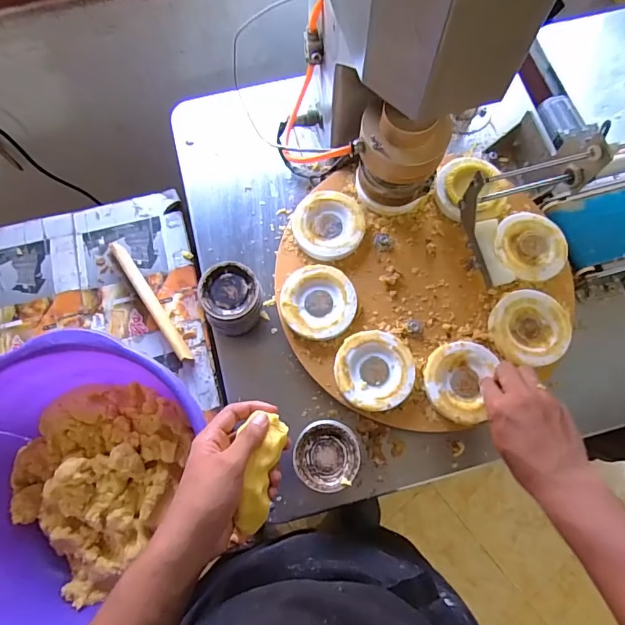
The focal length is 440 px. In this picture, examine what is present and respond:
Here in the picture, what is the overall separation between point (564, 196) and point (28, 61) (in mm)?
961

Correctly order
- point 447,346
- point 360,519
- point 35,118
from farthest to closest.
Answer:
1. point 360,519
2. point 35,118
3. point 447,346

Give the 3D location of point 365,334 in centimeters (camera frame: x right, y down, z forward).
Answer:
(6.8, 2.8, 56.6)

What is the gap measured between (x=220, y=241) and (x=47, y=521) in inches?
17.39

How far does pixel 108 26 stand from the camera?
801 mm

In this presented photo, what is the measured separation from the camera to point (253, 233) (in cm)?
67.7

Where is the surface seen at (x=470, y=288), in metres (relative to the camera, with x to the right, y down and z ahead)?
(0.215, -0.032, 0.604)

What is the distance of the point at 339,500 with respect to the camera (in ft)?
1.895

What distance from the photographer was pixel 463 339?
0.579 m

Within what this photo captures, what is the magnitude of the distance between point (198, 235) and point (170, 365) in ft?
0.668

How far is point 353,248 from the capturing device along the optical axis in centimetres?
60.3

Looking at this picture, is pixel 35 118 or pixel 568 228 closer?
pixel 568 228

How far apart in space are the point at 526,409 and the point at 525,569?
3.481 ft

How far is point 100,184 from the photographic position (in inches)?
43.23

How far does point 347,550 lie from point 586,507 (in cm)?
25.6

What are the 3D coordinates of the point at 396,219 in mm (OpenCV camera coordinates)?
(119, -132, 629)

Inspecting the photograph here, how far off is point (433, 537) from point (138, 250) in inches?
43.81

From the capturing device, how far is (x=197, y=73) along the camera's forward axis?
921mm

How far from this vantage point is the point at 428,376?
553mm

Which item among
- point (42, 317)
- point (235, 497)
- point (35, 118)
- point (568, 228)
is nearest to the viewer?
point (235, 497)

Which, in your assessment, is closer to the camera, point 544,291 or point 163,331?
point 544,291

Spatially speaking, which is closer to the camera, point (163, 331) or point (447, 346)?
point (447, 346)

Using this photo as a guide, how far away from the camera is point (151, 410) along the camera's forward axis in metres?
0.585
